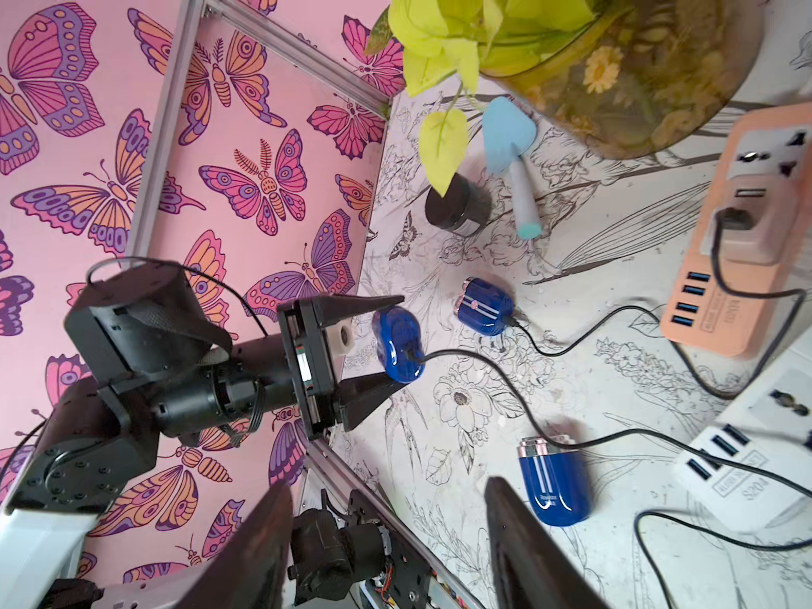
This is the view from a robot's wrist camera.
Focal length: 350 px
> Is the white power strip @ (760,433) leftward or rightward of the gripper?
Right.
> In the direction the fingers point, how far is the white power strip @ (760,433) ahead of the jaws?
9.5 cm.
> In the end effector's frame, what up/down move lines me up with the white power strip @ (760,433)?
Down 7.4 cm.
